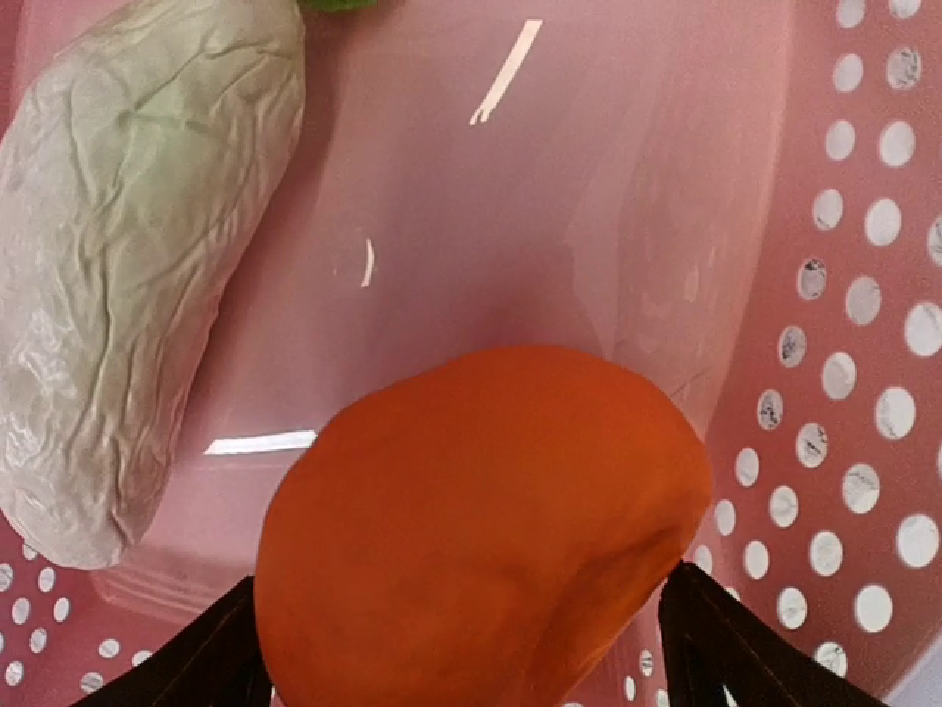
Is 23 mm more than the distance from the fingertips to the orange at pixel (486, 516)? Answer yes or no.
No.
